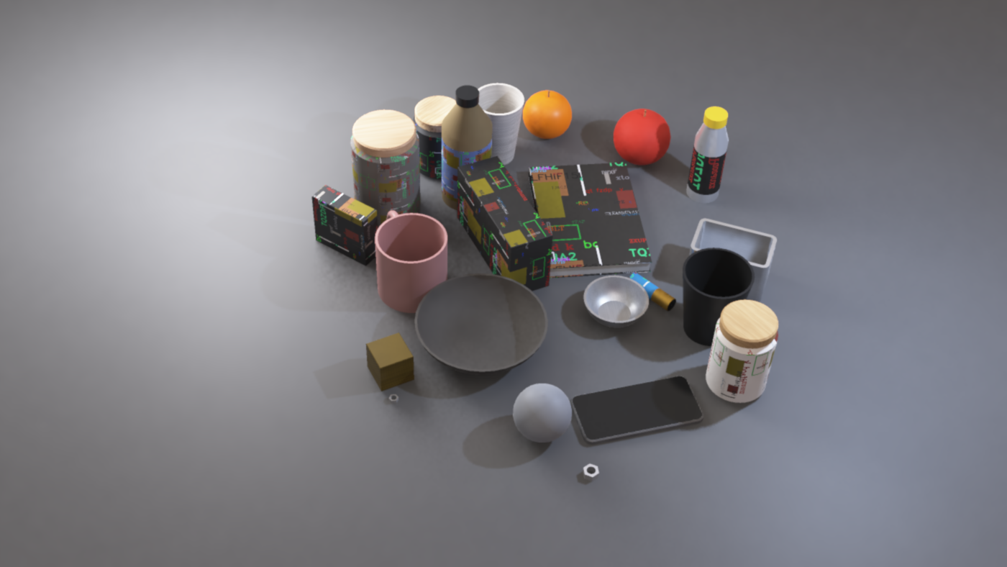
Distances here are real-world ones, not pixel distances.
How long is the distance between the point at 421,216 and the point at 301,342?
21.3 cm

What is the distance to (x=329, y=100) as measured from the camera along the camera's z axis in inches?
77.97

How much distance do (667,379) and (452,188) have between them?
1.305 feet

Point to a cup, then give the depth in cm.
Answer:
(712, 280), 167.7 cm

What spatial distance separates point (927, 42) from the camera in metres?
2.122

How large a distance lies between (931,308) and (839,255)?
0.136 meters

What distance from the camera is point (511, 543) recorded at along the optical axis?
4.802 ft

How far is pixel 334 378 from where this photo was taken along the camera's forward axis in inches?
63.63

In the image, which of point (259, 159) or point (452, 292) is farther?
point (259, 159)

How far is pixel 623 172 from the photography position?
1.862 metres

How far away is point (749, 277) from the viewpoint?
1.628m

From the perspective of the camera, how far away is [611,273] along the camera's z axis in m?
1.750

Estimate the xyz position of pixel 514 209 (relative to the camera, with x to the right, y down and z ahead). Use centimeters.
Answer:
(1.4, -9.1, 169.7)

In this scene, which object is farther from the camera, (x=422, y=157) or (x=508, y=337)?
(x=422, y=157)

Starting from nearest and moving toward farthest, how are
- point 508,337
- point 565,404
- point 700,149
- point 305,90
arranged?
point 565,404 → point 508,337 → point 700,149 → point 305,90

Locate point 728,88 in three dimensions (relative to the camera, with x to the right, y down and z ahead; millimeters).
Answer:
(333, -288, 2026)

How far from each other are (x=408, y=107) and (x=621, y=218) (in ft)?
1.247

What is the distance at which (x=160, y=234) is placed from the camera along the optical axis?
5.832 feet
